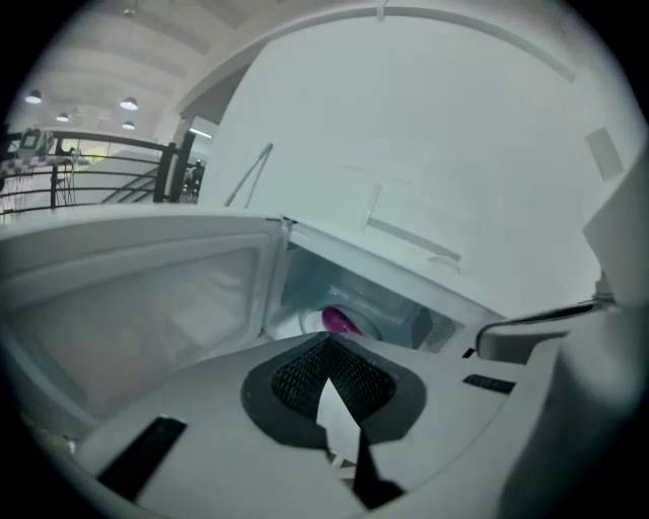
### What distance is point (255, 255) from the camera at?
7.1 in

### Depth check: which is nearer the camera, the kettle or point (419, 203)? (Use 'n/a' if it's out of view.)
n/a

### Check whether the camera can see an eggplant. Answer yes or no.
yes

